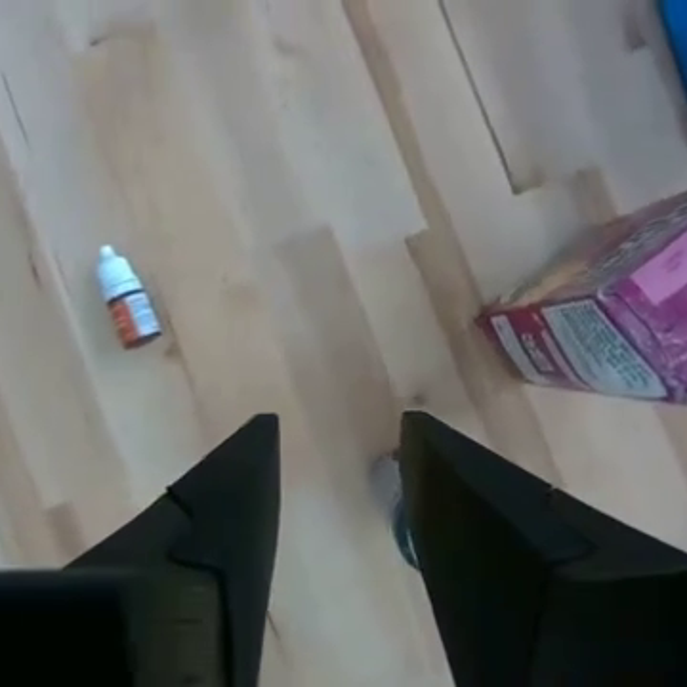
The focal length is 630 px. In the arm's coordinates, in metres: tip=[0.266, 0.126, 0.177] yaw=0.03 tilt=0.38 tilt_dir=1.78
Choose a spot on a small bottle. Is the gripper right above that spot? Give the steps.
Small bottle: at (126, 296)
Spot straight below the gripper: (343, 387)
Error right in the image ≈ -0.098 m
Error up in the image ≈ 0.041 m
Image right, in the arm's axes = (cos(yaw), sin(yaw)) = (cos(0.03), sin(0.03)) = (1.000, 0.030)
Image up, in the arm's axes = (-sin(yaw), cos(yaw)) = (-0.030, 1.000)
Move = error right * image right + error up * image up = -0.098 * (1.000, 0.030) + 0.041 * (-0.030, 1.000) = (-0.099, 0.038) m
Goal = tip + move = (0.266, 0.126) + (-0.099, 0.038) = (0.167, 0.164) m
Length of the move = sqrt((-0.099)^2 + 0.038^2) = 0.106 m
Lined up (within 0.02 m)? 0.106 >= 0.02, so no
